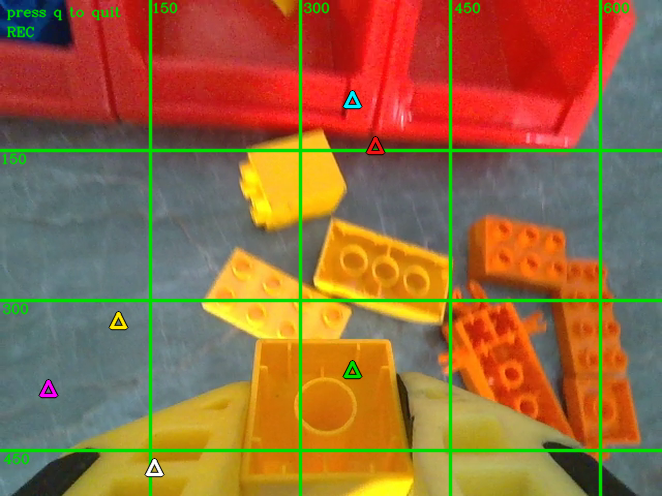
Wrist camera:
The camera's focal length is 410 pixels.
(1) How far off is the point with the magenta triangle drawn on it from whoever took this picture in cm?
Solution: 17.1
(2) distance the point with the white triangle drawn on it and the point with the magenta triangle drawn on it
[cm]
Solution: 14.9
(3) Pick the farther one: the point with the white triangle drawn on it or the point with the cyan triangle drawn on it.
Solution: point with the cyan triangle drawn on it
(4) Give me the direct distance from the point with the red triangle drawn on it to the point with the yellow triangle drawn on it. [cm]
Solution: 16.3
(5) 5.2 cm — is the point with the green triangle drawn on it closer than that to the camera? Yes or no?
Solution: No
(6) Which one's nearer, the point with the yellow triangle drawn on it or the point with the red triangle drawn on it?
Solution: point with the yellow triangle drawn on it
